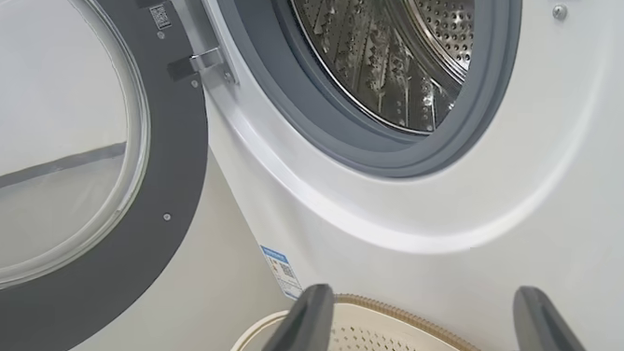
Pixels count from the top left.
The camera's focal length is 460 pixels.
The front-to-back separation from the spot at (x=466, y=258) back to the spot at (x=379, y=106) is fifteen centimetres.
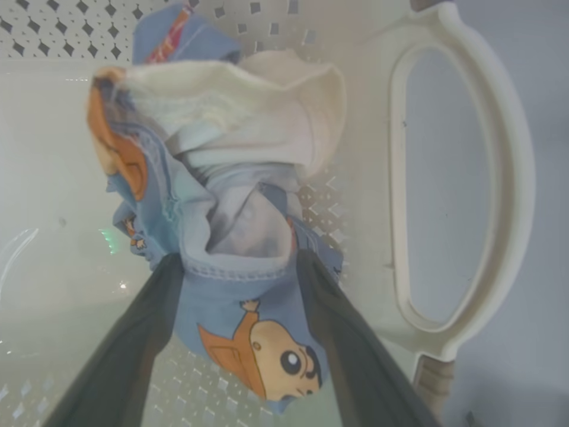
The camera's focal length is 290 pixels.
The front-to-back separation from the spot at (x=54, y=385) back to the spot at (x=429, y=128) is thirteen centimetres.
